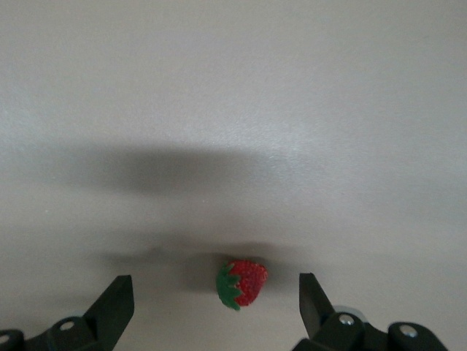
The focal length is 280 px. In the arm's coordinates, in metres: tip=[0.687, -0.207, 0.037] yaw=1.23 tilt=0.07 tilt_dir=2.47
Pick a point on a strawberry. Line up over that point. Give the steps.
Strawberry: pixel (241, 279)
Where the gripper would land: (218, 256)
Error right in the image ~ 0.015 m
Error up in the image ~ -0.010 m
Image right, in the arm's axes = (cos(yaw), sin(yaw)) = (cos(1.23), sin(1.23)) = (0.334, 0.942)
Image up, in the arm's axes = (-sin(yaw), cos(yaw)) = (-0.942, 0.334)
Move = error right * image right + error up * image up = 0.015 * (0.334, 0.942) + (-0.010) * (-0.942, 0.334) = (0.014, 0.011) m
New position = tip + move = (0.687, -0.207) + (0.014, 0.011) = (0.701, -0.196) m
Length of the move = sqrt(0.014**2 + 0.011**2) = 0.018 m
Already lined up (within 0.02 m)? 0.018 < 0.02, so yes
